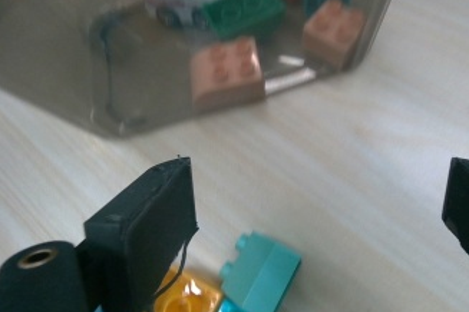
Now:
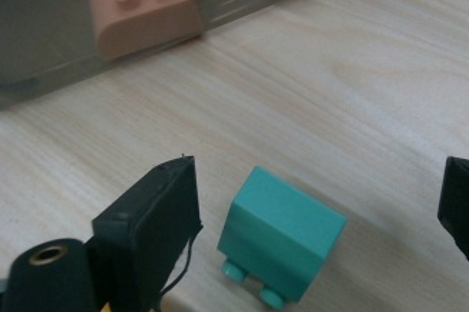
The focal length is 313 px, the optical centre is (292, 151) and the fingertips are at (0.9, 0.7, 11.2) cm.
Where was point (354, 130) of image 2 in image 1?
[367, 177]
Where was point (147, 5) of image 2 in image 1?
[232, 80]
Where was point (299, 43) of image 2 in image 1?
[332, 110]
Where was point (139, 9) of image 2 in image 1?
[227, 82]
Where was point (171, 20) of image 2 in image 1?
[246, 90]
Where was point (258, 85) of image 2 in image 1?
[301, 138]
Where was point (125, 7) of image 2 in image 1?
[218, 81]
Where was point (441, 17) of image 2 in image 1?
[436, 101]
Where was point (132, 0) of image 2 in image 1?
[224, 77]
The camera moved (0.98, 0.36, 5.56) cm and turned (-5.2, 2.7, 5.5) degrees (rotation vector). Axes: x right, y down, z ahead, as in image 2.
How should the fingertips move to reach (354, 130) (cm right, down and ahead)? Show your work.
In image 1: (367, 177)
Lens distortion: small
Corrected for the turn = (367, 177) rotated by (5.2, -2.7, -5.5) degrees = (352, 142)
Parallax in y = 142 - 130 = 12 px
Pixels from centre = 142 - 151 = -9 px
Depth = (focal length * move down - pixels from centre * move ahead) / parallax = (313 * 0.36 - (-9) * 5.56) / 12 = (112.68 - (-50.04)) / 12 = 162.72 / 12 = 13.6 cm
Right of the camera = (x - centre x) * depth / focal length = (354 - 292) * 13.6 / 313 = 2.7 cm
Down from the camera = (y - centre y) * depth / focal length = (130 - 151) * 13.6 / 313 = -0.9 cm
From the fingertips = (right, down, depth) - fingertips = (2.7, -0.9, 13.6) - (0.9, 0.7, 11.2) = (1.8, -1.6, 2.4) cm
Between the fingers? no
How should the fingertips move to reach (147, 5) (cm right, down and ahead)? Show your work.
In image 1: (232, 80)
Lens distortion: small
Corrected for the turn = (232, 80) rotated by (5.2, -2.7, -5.5) degrees = (207, 56)
Parallax in x = 207 - 147 = 60 px
Pixels from centre = 207 - 292 = -85 px
Depth = (focal length * move right - pixels from centre * move ahead) / parallax = (313 * 0.98 - (-85) * 5.56) / 60 = (306.74 - (-472.6)) / 60 = 779.34 / 60 = 13.0 cm
Right of the camera ≈ -6.1 cm
Down from the camera ≈ -6.2 cm
From the fingertips = (right, down, depth) - fingertips = (-6.1, -6.2, 13.0) - (0.9, 0.7, 11.2) = (-7.0, -6.9, 1.8) cm
Between the fingers? no
